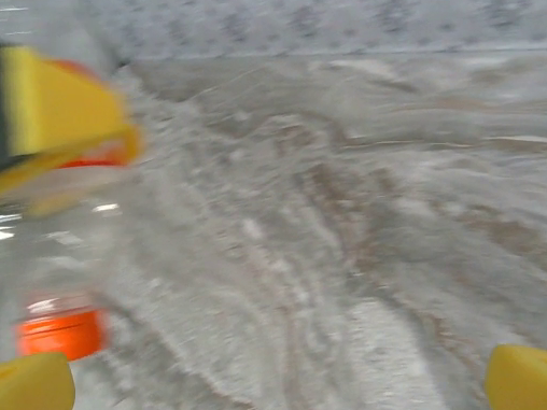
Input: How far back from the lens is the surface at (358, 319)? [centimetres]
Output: 32.5 cm
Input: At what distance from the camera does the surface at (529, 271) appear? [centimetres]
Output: 29.8 cm
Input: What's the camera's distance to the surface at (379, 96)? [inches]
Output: 18.2 in
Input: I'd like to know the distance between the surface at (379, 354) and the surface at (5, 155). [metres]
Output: 0.268 m
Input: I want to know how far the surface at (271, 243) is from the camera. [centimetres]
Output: 40.0 cm
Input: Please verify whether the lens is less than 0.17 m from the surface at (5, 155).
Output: yep
